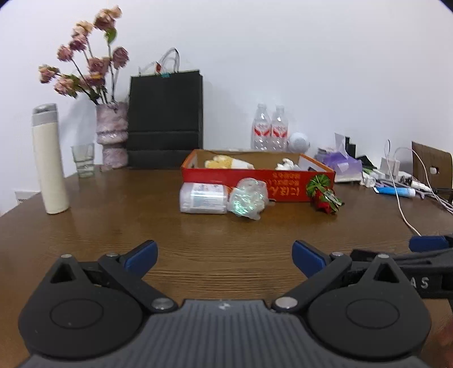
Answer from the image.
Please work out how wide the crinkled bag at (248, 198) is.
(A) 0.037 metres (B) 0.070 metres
(B) 0.070 metres
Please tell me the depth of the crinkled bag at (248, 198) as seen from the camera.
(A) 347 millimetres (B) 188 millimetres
(A) 347 millimetres
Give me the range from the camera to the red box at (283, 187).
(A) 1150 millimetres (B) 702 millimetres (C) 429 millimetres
(C) 429 millimetres
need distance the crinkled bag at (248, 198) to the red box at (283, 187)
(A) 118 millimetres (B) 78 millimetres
(A) 118 millimetres
